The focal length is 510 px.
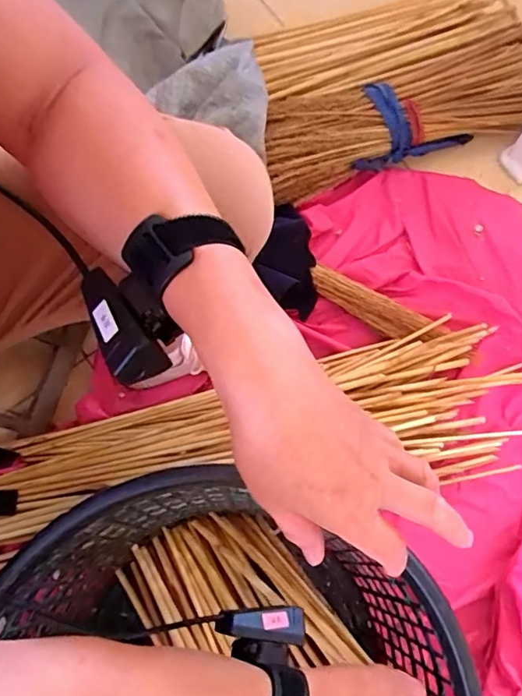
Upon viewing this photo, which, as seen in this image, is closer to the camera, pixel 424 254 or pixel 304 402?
pixel 304 402

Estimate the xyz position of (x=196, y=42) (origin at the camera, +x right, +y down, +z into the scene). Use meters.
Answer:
(-0.096, -0.482, 0.853)

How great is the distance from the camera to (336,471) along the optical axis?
25.5cm

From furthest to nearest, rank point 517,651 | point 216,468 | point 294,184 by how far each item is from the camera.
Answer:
1. point 294,184
2. point 517,651
3. point 216,468

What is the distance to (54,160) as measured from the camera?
308mm

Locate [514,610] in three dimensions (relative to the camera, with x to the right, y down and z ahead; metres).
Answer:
(0.321, 0.331, 0.596)

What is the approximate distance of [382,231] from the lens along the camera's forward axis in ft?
2.686

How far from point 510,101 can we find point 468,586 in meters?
0.754

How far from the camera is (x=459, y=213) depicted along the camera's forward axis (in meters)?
0.814

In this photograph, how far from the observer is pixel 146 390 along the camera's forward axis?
755 millimetres

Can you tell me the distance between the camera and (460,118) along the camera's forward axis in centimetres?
81.2

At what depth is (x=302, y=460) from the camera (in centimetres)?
25.0

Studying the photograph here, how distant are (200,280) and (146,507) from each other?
37.2 centimetres

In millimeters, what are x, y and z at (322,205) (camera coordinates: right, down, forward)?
(102, -224, 816)

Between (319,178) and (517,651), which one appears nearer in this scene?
(517,651)

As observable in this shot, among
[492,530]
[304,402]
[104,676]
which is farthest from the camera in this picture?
[492,530]

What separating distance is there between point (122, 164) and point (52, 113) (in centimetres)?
4.9

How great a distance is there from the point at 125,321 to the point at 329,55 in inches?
32.58

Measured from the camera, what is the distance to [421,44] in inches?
35.46

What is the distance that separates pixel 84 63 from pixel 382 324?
52.8 centimetres

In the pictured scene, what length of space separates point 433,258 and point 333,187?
0.197m

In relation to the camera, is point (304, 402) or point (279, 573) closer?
point (304, 402)

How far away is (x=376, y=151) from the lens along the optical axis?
2.662 ft
